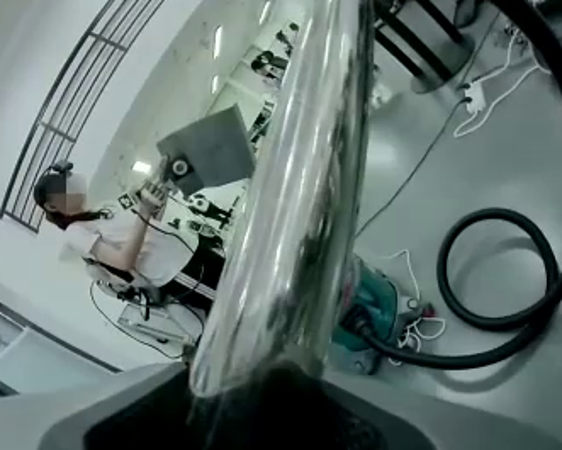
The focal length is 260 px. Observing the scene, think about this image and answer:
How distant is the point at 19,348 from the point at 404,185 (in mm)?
3605

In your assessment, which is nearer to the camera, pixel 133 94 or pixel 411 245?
pixel 411 245

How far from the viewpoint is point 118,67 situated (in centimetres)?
281.0

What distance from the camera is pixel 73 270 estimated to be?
115.23 inches

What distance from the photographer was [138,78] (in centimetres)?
291.0

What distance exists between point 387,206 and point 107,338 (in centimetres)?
306.3

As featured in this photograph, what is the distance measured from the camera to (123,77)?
2.853 metres

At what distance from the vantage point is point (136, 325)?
9.080 feet

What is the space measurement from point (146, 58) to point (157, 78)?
34.7cm

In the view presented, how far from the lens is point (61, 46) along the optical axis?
2554 millimetres

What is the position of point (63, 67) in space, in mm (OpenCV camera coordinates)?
(-3022, -2396, 2607)

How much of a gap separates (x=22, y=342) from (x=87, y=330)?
740 millimetres

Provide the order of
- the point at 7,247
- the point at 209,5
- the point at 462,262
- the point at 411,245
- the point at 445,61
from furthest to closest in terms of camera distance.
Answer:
the point at 209,5 > the point at 7,247 > the point at 445,61 > the point at 411,245 > the point at 462,262

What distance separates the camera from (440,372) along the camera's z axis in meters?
0.707

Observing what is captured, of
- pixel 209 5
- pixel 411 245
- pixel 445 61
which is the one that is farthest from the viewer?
pixel 209 5

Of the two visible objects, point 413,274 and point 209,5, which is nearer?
point 413,274

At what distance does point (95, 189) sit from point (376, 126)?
3697mm

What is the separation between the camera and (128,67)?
284.8cm

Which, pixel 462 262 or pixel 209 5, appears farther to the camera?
pixel 209 5

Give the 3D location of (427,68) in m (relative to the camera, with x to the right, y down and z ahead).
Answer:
(1.101, -1.148, 1.670)

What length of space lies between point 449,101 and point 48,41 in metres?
5.000

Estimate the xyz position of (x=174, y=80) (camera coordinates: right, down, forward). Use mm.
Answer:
(-1767, -2544, 3902)

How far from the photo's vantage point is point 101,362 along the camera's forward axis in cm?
223.0
